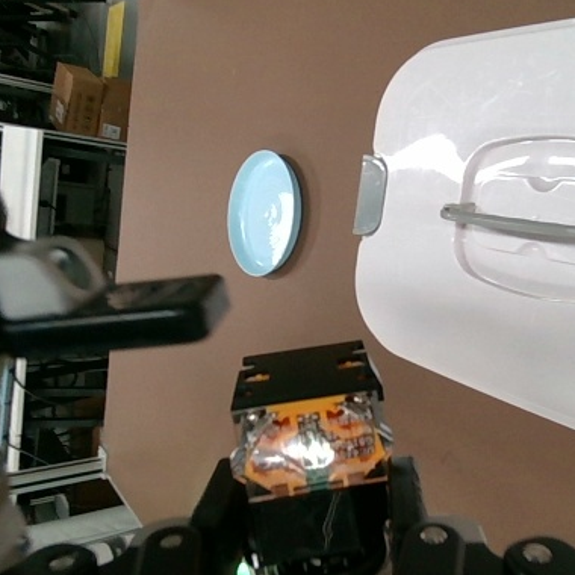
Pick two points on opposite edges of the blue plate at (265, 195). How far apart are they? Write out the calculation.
Actual span: about 18.4 cm
Edges: (264, 150), (264, 274)
Span in pixels = 274 - 150 = 124 px
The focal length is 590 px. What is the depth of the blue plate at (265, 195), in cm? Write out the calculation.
Depth = focal length * actual span / span in pixels = 590 * 18.4 / 124 = 87.5 cm
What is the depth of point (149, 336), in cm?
17.8
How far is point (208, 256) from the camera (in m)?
1.040
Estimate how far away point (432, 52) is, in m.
0.432
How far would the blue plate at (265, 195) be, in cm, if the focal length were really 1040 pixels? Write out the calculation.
Depth = focal length * actual span / span in pixels = 1040 * 18.4 / 124 = 154.3 cm
